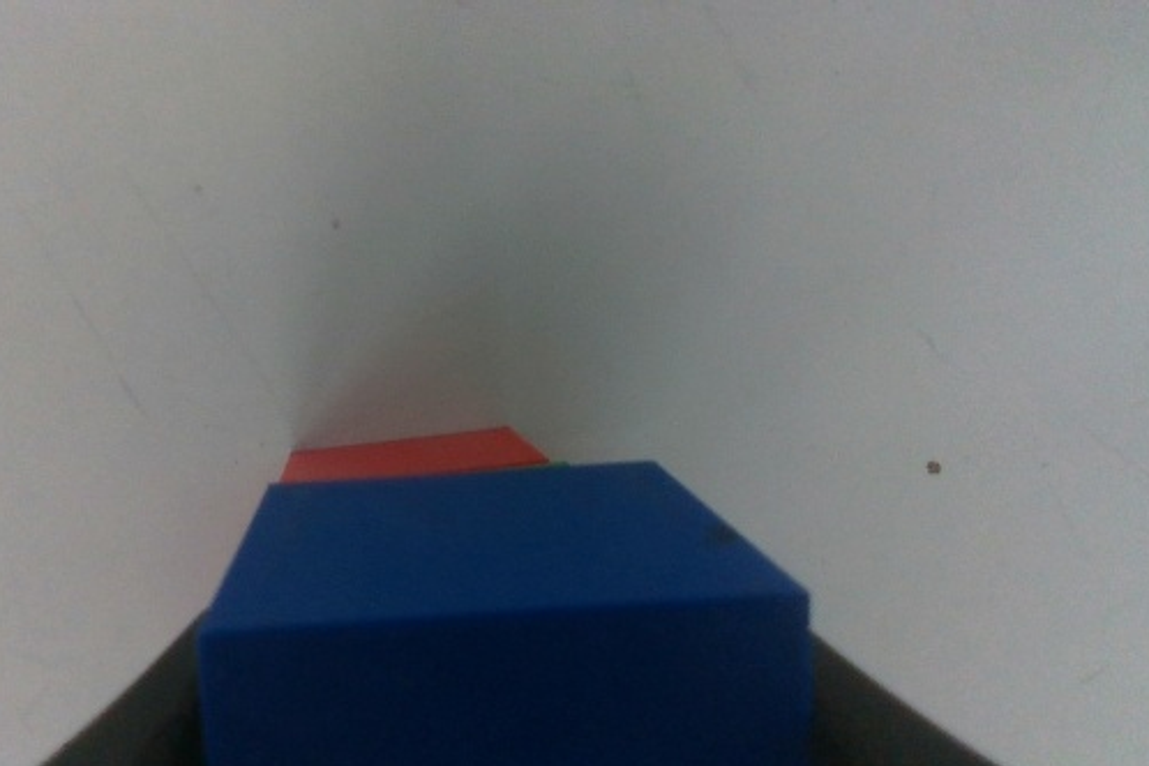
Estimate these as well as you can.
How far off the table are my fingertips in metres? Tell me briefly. The drop is 0.11 m.
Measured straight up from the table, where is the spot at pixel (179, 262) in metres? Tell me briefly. It's 0.00 m up.
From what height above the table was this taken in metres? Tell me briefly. It's 0.23 m up.
